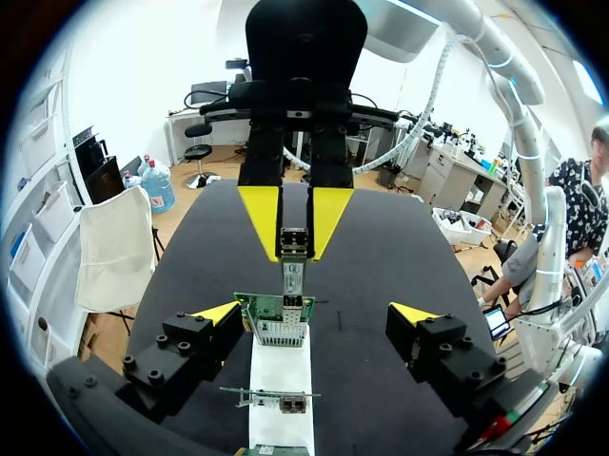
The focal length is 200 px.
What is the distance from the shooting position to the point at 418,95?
6.774 feet

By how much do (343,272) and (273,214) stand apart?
0.863 feet

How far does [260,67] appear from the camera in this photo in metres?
0.103

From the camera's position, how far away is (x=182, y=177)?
199.9 cm

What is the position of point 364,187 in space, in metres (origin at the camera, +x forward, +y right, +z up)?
(2.234, 0.593, 0.520)

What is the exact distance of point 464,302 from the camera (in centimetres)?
32.3

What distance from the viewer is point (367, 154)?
2715 millimetres

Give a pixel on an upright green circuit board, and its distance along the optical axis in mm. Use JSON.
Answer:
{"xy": [271, 308], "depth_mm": 161}

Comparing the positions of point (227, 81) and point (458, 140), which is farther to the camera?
point (227, 81)

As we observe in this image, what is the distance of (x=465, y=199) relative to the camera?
1.661 m

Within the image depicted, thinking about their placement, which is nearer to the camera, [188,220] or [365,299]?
[365,299]

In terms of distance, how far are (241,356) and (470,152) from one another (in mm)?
3250

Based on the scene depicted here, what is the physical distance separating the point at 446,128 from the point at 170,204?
2821mm

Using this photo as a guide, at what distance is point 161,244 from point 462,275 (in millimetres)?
1382

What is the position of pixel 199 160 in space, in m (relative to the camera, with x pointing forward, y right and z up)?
(1.660, -1.134, 0.718)

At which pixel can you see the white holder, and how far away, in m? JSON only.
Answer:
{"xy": [281, 373], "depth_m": 0.211}

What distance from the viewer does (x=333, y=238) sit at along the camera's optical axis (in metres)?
0.422

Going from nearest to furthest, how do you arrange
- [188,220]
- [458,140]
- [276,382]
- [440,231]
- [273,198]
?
1. [273,198]
2. [276,382]
3. [188,220]
4. [440,231]
5. [458,140]

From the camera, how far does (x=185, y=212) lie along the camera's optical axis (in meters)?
1.550
